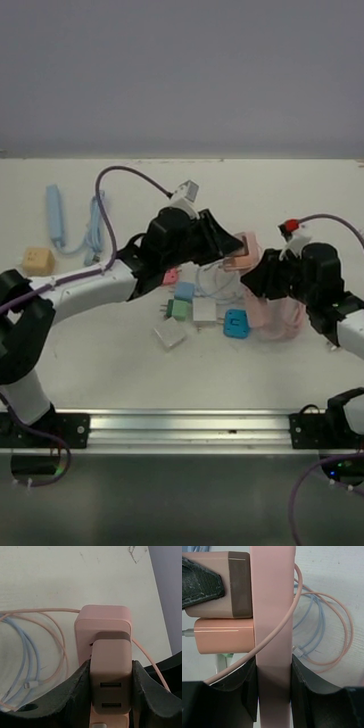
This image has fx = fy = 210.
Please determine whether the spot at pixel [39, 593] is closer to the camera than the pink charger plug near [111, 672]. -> nope
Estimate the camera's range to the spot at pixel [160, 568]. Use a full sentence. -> The spot at pixel [160, 568] lies at roughly 59.2 centimeters from the camera.
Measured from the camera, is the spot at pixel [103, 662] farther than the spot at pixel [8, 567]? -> nope
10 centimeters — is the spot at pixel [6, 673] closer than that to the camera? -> nope
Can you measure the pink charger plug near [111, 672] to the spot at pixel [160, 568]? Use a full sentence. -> Going straight from the pink charger plug near [111, 672] to the spot at pixel [160, 568] covers 56.0 centimeters.
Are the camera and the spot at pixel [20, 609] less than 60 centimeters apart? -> yep
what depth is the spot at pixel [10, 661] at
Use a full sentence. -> The distance from the camera to the spot at pixel [10, 661] is 27.2 centimeters.
